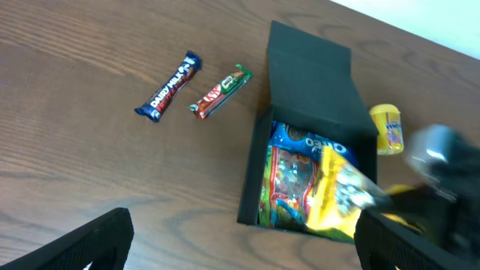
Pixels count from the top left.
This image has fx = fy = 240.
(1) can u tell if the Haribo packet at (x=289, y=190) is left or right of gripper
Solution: right
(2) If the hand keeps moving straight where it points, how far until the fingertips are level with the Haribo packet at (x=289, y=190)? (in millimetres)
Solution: around 246 millimetres
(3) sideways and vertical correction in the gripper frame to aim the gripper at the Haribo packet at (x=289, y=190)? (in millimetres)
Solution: right by 77 millimetres / down by 184 millimetres
